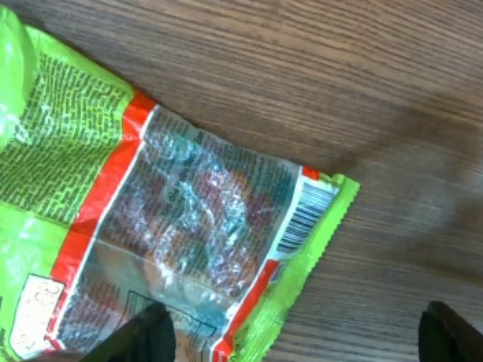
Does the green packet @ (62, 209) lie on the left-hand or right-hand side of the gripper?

Left.

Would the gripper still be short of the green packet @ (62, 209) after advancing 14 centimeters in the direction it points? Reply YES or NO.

NO.

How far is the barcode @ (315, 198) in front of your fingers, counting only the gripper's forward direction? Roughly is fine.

Roughly 0.10 meters.

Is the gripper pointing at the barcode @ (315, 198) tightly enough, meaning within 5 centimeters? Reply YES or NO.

YES.

